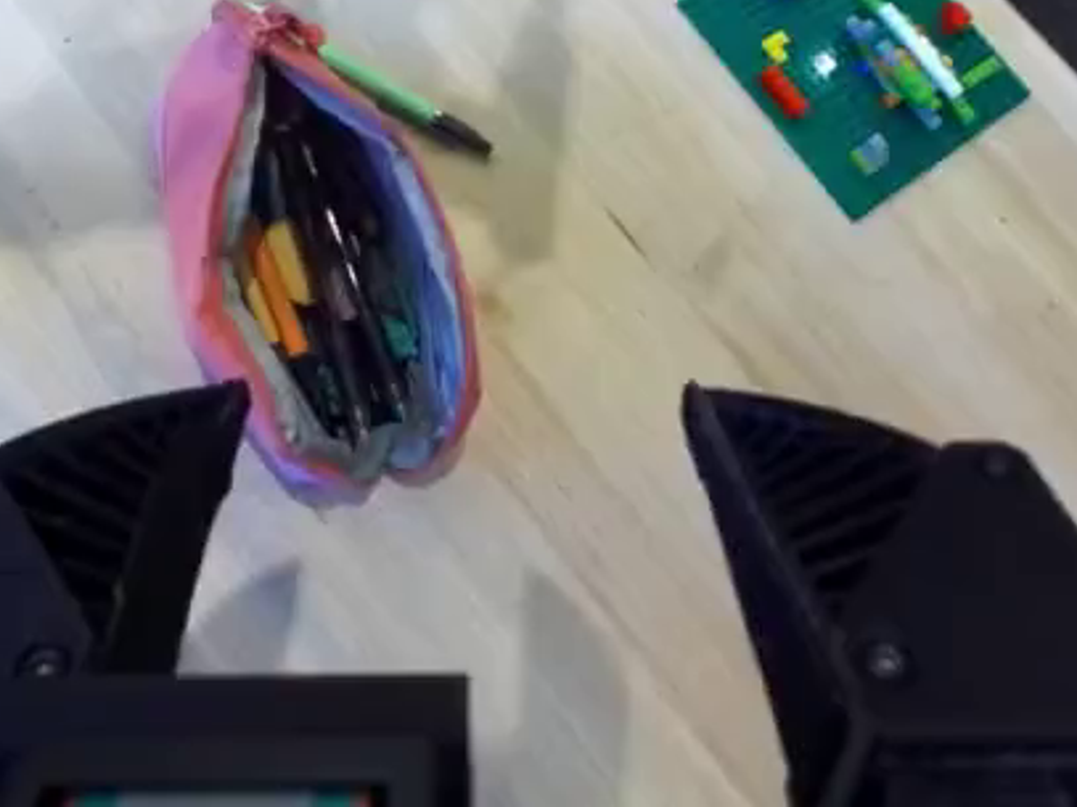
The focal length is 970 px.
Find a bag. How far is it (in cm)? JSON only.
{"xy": [252, 51], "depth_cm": 38.8}
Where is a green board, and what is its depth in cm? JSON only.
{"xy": [729, 9], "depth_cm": 55.7}
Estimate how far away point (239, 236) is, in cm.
38.1
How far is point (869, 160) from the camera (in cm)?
53.3
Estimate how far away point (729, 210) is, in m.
0.518
